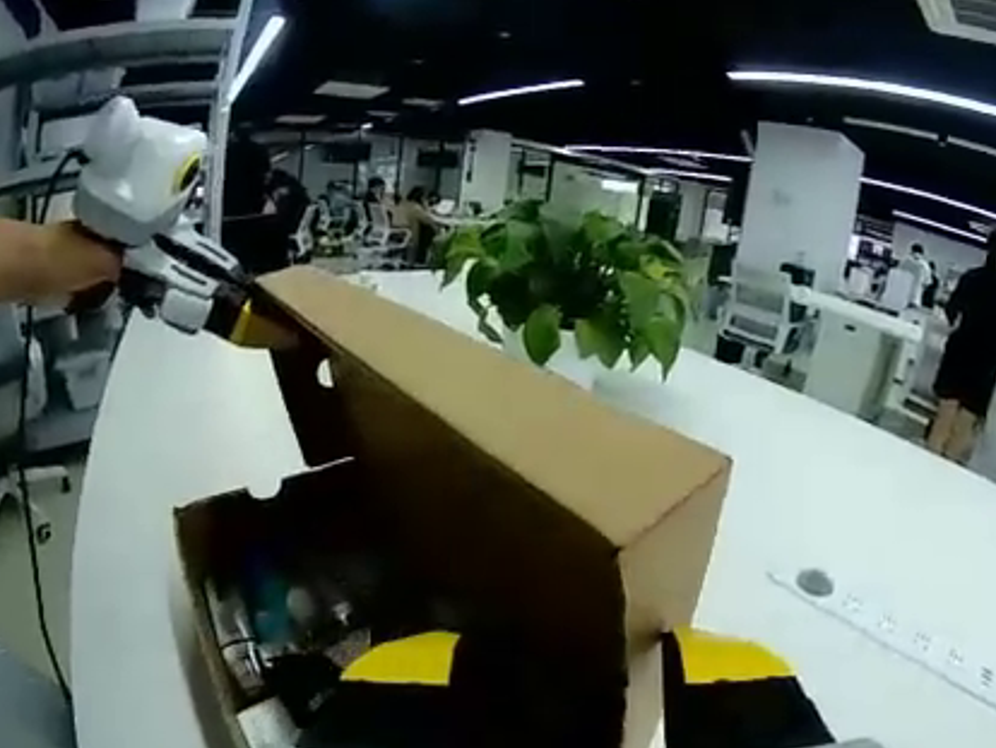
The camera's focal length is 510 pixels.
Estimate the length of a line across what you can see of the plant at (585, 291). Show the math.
Physical size ≈ 35.5 cm
Endpoints: (436, 262), (686, 312)
Apparent size = √((686 - 436)² + (312 - 262)²) = 255 px
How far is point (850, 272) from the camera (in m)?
4.846
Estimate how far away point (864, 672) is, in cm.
32.2
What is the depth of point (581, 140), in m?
5.870
